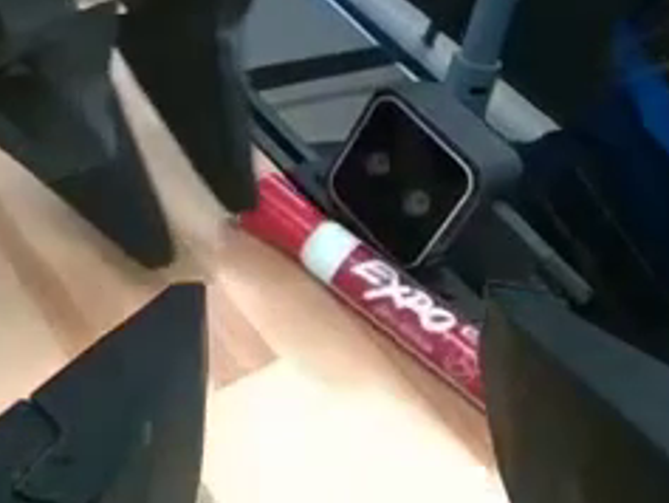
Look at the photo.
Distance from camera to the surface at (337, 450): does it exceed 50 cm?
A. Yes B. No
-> B
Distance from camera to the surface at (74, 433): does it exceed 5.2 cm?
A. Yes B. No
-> A
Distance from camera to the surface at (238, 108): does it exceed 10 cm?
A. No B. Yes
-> B
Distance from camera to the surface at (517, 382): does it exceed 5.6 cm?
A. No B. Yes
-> B
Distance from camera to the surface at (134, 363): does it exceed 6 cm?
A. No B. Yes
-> B
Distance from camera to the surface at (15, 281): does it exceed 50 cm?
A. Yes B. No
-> B
